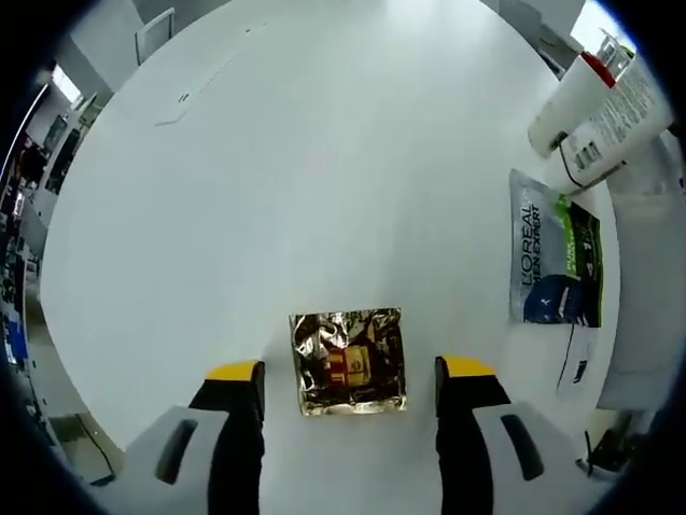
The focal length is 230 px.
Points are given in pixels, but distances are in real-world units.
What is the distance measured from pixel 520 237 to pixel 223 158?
0.761 feet

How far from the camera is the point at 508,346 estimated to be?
0.113 meters

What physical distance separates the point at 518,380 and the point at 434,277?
106 mm

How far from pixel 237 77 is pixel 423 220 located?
25.4cm

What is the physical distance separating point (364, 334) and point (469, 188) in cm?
11.9

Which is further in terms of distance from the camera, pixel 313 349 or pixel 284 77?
pixel 284 77

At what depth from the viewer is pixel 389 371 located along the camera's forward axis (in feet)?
0.379

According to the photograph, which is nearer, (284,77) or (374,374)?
(374,374)

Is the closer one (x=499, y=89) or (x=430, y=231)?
(x=430, y=231)

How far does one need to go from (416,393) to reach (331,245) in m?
0.103

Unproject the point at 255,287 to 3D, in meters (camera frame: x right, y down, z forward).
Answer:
(-0.052, 0.018, 0.128)

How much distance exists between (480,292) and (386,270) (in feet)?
0.207

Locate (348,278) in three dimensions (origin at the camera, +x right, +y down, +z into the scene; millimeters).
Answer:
(3, 12, 127)

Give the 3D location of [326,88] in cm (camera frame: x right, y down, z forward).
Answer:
(-1.5, -14.9, 16.1)

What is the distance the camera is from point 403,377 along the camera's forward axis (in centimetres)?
11.4

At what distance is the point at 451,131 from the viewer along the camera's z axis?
0.146m

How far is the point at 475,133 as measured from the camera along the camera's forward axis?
146 millimetres

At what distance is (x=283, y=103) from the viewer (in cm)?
15.9

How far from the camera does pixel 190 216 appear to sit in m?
0.141

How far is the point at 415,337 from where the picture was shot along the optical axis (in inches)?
4.69

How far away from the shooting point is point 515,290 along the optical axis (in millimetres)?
120
